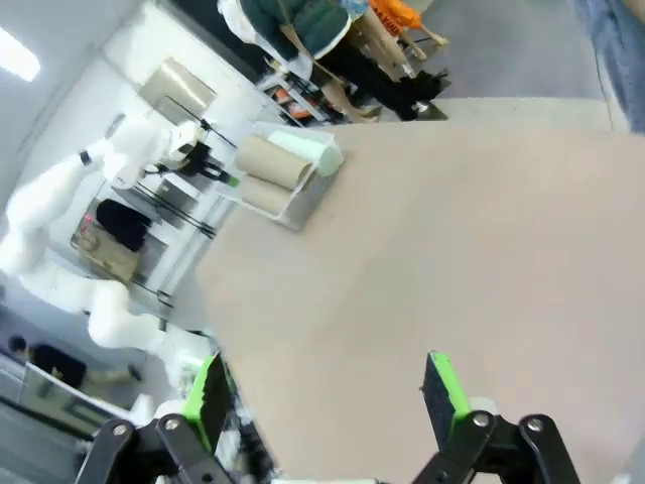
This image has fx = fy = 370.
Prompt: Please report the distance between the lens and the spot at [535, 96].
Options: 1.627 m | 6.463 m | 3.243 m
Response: 1.627 m

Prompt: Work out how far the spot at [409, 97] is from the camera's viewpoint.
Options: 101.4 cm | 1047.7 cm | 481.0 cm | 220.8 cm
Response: 220.8 cm

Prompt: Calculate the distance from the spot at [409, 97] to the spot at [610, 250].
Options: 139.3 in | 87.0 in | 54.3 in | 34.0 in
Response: 87.0 in

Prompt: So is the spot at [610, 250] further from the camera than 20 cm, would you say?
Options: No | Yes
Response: Yes

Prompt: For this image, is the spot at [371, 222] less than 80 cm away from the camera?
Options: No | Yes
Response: Yes

